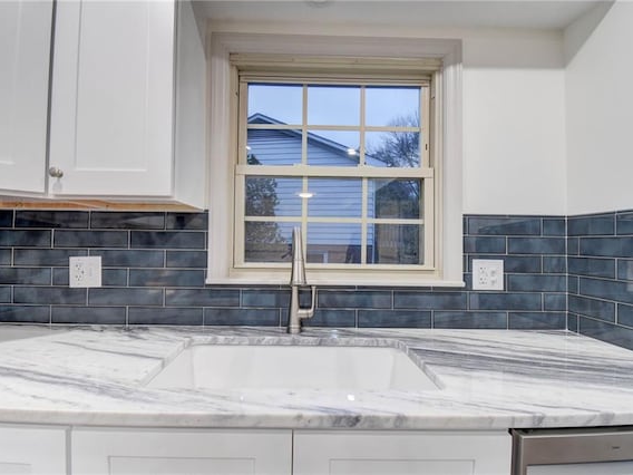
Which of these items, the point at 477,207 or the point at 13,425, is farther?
the point at 477,207

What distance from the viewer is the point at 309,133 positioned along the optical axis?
1601 mm

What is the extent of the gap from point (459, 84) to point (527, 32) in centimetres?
34

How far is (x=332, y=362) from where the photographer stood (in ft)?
4.28

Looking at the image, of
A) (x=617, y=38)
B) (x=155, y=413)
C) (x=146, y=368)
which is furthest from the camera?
(x=617, y=38)

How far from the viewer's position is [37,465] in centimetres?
75

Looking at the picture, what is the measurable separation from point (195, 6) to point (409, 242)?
121 centimetres

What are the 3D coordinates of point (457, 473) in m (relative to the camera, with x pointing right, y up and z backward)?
(0.29, -0.49, -0.80)

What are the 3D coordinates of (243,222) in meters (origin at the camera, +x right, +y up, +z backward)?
(-0.30, 0.06, -1.55)

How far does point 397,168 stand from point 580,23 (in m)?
0.83

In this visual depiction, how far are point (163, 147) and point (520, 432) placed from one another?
115 centimetres

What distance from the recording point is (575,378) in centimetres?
97

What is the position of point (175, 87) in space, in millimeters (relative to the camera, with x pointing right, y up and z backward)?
(-427, 453, -1125)

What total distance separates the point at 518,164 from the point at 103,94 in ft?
4.86

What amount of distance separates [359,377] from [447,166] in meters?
0.87

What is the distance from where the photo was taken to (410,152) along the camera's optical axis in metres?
1.63

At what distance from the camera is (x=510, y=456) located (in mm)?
796

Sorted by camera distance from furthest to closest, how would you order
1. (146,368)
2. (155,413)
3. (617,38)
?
(617,38) > (146,368) > (155,413)

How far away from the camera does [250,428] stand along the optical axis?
30.5 inches

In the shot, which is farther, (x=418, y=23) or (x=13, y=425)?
(x=418, y=23)

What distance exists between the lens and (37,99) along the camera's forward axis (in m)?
1.08

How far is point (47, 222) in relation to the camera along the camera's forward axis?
141 cm
